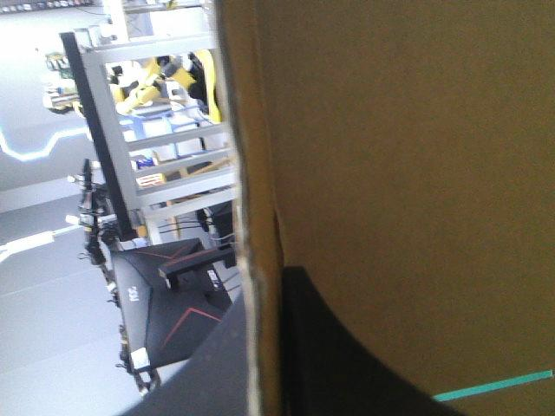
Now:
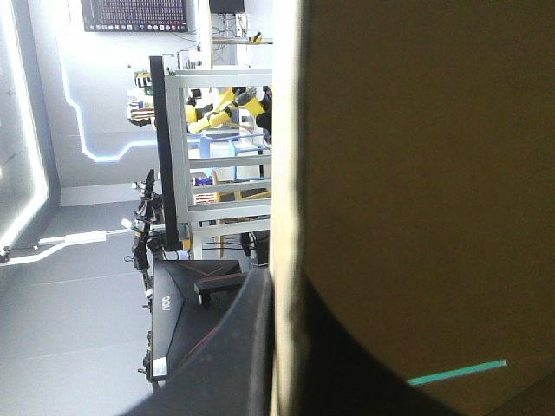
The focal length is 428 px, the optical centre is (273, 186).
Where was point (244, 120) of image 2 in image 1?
[174, 93]
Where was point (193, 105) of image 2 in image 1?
[117, 83]
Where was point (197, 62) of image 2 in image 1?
[111, 37]
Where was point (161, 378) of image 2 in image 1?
[144, 369]
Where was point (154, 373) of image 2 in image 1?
[135, 366]
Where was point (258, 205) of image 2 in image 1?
[207, 179]
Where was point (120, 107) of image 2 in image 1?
[37, 97]
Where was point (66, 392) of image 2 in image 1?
[44, 401]
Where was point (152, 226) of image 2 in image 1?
[100, 218]
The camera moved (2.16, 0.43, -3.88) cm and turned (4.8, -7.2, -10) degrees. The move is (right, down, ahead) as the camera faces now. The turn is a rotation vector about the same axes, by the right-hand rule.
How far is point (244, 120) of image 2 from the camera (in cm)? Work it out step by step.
Same point in image 1: (174, 93)
Lens distortion: small
With the camera's turn undone = (174, 93) rotated by (-4.8, 7.2, 10) degrees = (244, 121)
Disparity in y = 121 - 120 = 1 px, too small to triangulate
Depth: about 419.9 cm
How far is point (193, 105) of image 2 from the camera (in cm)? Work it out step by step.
Same point in image 1: (117, 83)
Lens distortion: small
With the camera's turn undone = (117, 83) rotated by (-4.8, 7.2, 10) degrees = (193, 103)
Disparity in y = 103 - 105 = -2 px, too small to triangulate
Depth: about 398.9 cm
